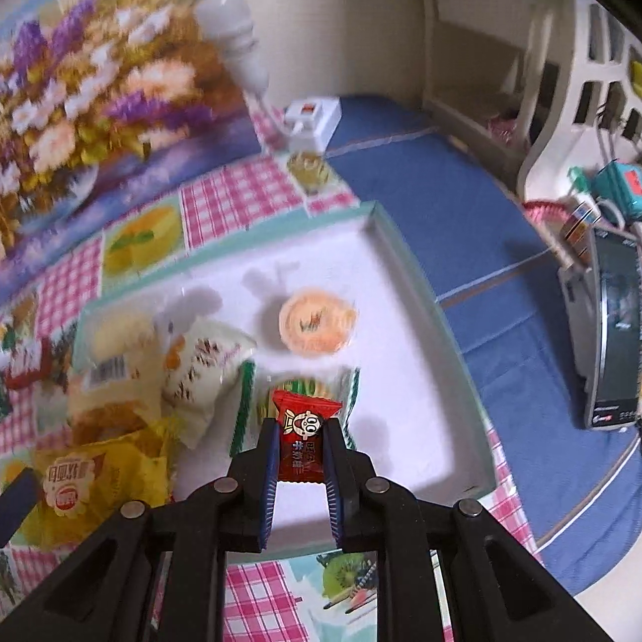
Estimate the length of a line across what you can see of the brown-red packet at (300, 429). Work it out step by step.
Real size: about 3.7 cm
Edge pixels: (289, 481), (308, 396)
Apparent size = sqrt((308 - 289)^2 + (481 - 396)^2) = 87 px
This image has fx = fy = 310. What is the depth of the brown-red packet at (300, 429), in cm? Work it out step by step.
Distance = focal length * real size / apparent size = 310 * 3.7 / 87 = 13.2 cm
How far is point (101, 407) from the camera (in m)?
0.162
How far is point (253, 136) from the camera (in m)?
0.318
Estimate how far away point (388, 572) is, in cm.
4.8
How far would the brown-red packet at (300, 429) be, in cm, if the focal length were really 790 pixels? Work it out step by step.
Distance = focal length * real size / apparent size = 790 * 3.7 / 87 = 33.6 cm
